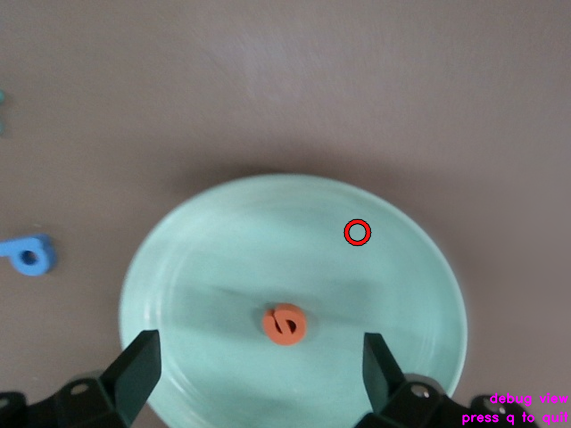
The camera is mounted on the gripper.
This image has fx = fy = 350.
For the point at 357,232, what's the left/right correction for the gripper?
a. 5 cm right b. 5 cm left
a
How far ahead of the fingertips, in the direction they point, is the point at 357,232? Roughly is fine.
4 cm
